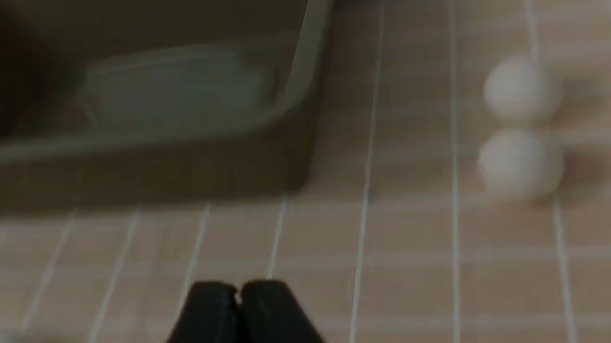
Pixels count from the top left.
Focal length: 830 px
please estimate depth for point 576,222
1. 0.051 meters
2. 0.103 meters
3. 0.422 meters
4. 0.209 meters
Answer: 3
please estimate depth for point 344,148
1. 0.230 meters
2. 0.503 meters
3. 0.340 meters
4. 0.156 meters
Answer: 2
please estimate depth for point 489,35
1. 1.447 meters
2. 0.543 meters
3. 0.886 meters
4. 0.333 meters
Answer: 2
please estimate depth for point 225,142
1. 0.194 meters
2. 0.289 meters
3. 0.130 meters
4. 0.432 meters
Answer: 4
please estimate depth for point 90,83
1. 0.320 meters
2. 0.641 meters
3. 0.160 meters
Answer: 2
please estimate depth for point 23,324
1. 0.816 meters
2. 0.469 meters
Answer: 2
